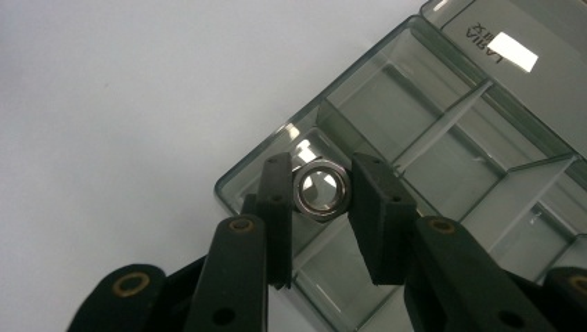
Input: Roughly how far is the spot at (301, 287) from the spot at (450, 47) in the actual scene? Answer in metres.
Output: 0.140 m
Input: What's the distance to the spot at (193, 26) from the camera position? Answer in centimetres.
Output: 18.8 cm
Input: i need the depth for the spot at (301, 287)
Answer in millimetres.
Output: 157 mm
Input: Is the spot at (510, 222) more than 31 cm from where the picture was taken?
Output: nope
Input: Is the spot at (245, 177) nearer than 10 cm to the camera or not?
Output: nope
